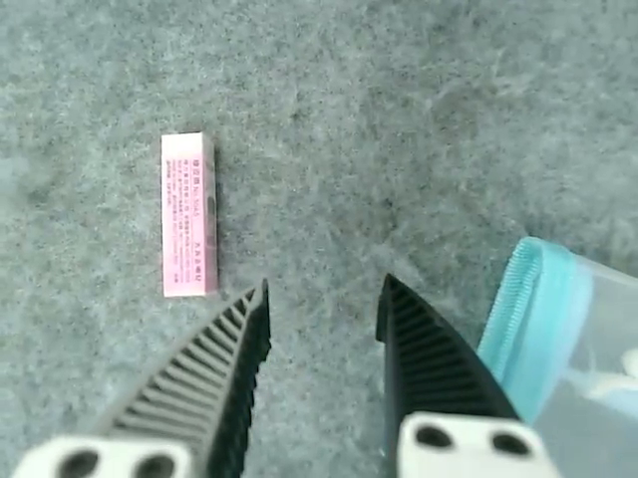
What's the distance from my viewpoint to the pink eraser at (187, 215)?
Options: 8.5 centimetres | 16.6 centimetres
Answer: 16.6 centimetres
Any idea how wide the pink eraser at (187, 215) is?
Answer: 1.9 centimetres.
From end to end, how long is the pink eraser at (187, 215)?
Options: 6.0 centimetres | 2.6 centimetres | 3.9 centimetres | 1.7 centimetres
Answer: 6.0 centimetres
